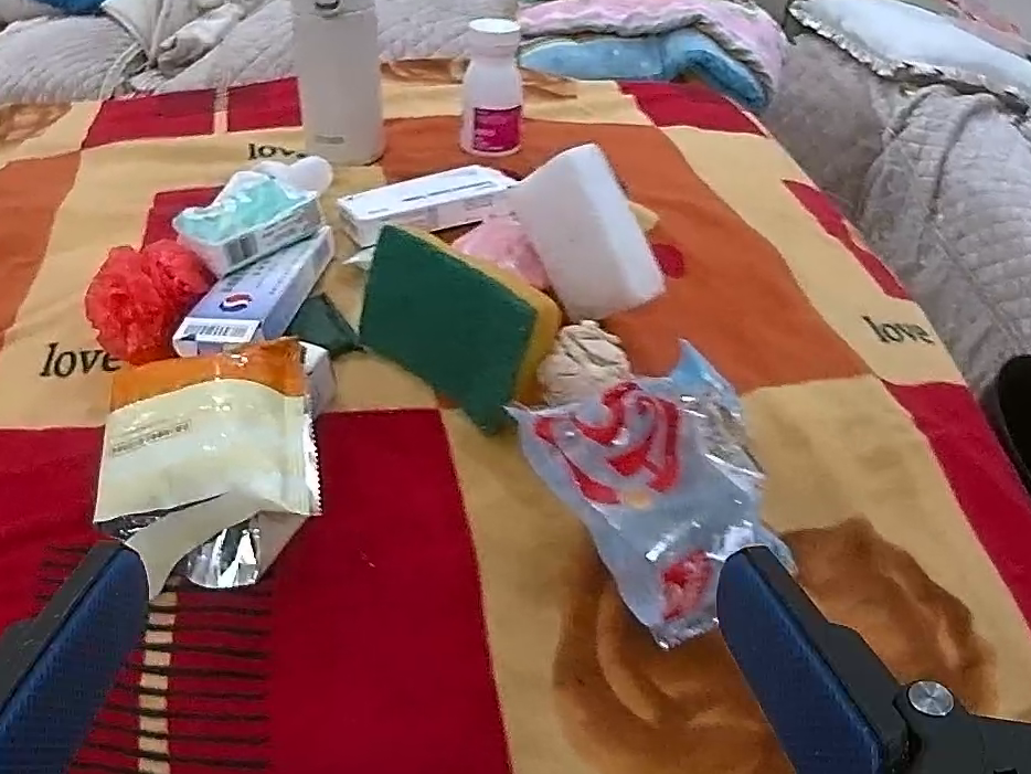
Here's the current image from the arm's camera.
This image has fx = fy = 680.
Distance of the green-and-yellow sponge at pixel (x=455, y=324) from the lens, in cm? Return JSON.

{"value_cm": 31.8}

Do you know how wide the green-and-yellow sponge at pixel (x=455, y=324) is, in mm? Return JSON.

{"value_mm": 70}

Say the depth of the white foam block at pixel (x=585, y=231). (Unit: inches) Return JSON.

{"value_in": 13.3}

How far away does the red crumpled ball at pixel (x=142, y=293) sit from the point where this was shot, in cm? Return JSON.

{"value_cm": 33.4}

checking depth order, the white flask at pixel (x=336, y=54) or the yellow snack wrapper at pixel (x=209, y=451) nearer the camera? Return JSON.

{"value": "yellow snack wrapper"}

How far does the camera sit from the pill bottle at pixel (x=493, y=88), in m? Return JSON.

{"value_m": 0.494}

